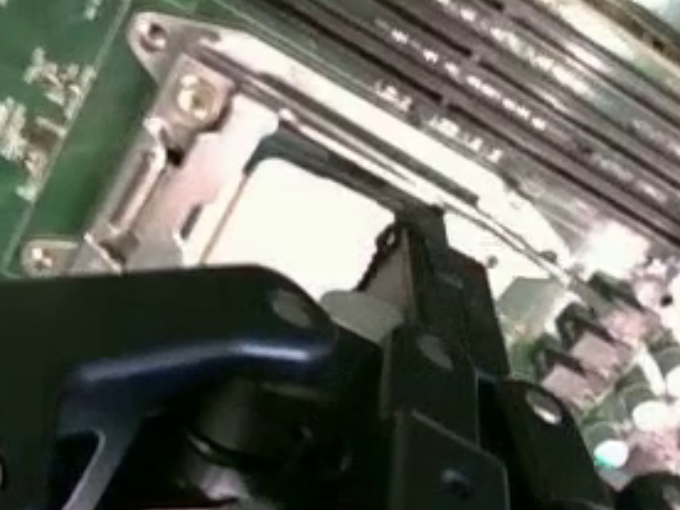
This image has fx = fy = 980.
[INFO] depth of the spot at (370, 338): 5.0 inches.
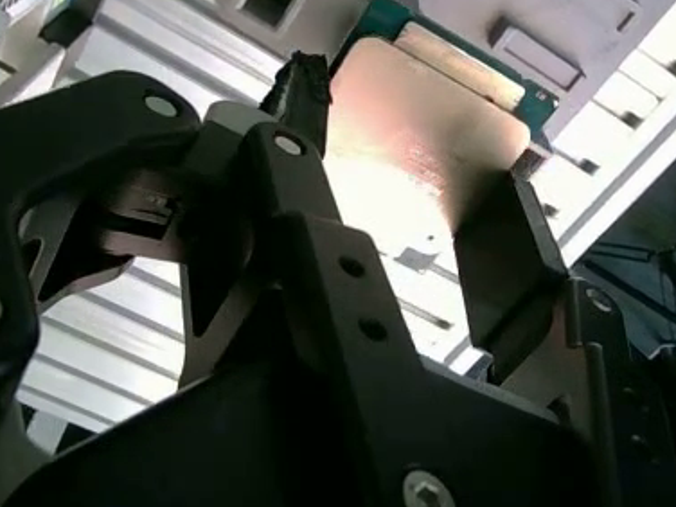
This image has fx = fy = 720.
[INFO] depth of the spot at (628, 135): 17.3 inches.
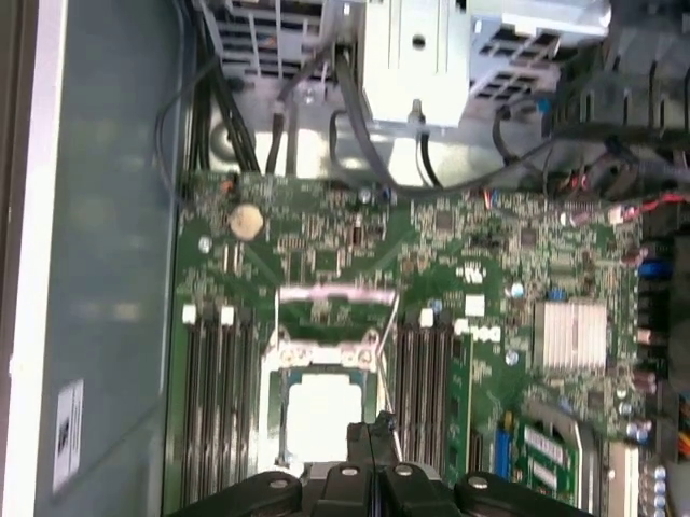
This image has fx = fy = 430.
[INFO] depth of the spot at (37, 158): 4.0 inches.
